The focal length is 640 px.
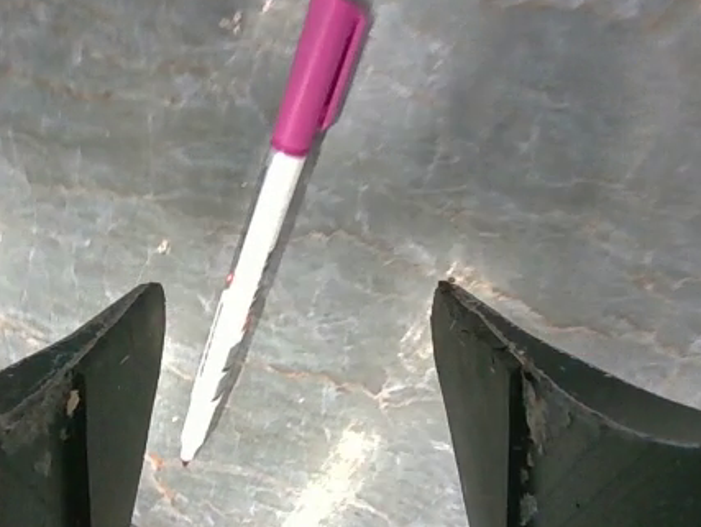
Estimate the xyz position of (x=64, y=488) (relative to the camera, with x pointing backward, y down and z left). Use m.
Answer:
(-0.080, 0.028, 0.036)

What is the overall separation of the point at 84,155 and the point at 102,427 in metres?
0.124

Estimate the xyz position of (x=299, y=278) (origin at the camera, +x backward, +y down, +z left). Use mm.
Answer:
(-196, 4, 16)

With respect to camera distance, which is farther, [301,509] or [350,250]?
[301,509]

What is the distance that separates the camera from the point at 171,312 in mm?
212

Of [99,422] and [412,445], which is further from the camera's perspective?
[412,445]

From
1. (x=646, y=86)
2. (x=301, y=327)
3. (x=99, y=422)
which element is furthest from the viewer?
(x=301, y=327)

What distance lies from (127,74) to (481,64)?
0.101m

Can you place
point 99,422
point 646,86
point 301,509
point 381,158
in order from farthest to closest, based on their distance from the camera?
point 301,509, point 381,158, point 646,86, point 99,422

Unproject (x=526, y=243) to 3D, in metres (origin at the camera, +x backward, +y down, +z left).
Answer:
(-0.177, -0.006, -0.047)

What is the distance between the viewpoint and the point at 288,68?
171 millimetres

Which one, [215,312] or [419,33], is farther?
[215,312]

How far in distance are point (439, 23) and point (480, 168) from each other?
3.9 centimetres

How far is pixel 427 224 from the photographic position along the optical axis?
18.1cm

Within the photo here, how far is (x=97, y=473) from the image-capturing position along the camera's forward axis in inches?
3.66

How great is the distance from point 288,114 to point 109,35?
0.061 metres

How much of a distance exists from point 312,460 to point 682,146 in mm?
148

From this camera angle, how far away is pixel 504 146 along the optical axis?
0.168 m

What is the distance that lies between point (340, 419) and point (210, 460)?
0.182 ft

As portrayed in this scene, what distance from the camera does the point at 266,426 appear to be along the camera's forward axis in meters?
0.222

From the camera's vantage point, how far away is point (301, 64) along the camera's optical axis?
16.3cm

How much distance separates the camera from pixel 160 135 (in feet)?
0.614

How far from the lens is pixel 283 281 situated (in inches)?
7.79
